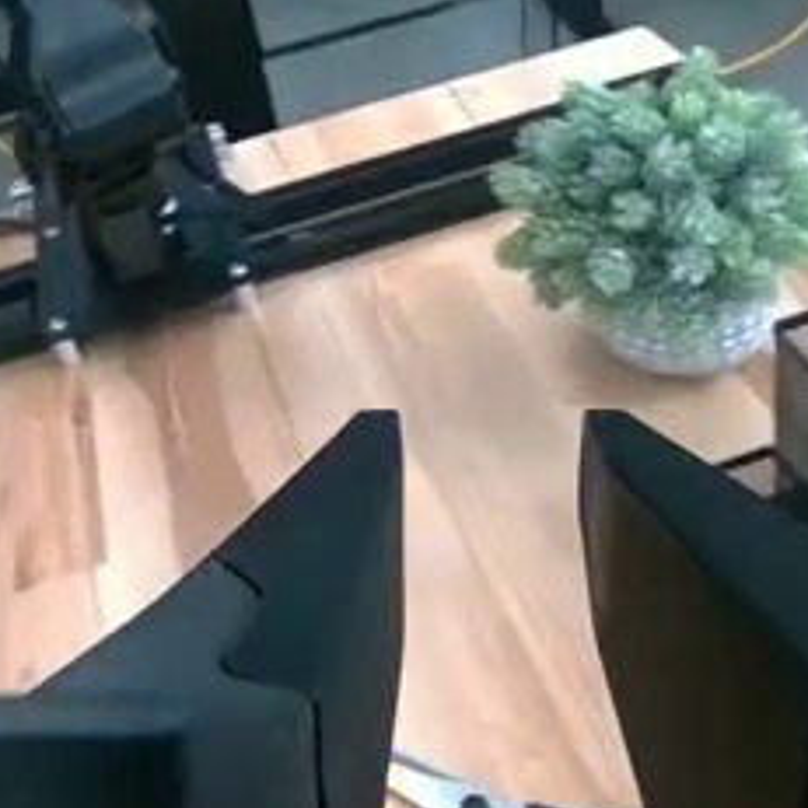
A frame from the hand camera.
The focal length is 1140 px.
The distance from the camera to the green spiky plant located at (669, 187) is 0.47 meters.
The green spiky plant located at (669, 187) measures 0.14 meters across.
